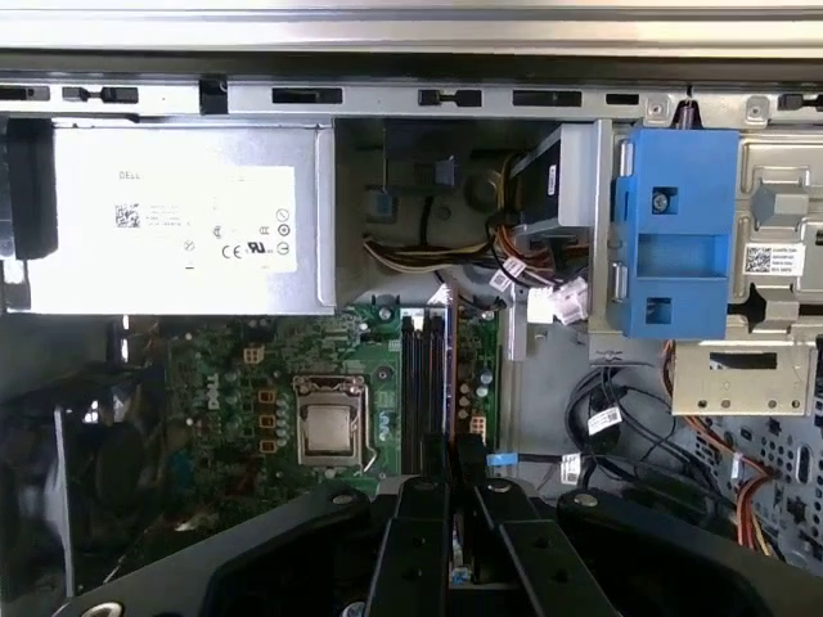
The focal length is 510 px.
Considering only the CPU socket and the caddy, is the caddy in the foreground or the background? the foreground
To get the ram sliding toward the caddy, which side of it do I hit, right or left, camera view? left
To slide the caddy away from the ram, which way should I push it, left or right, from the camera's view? right
